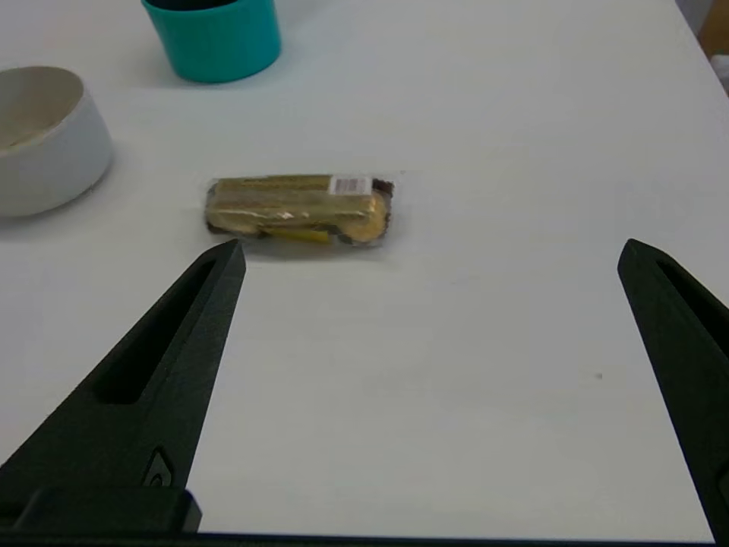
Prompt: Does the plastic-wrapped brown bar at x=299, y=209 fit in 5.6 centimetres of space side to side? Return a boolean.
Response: True

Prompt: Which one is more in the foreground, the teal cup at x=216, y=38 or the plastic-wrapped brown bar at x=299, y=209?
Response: The plastic-wrapped brown bar

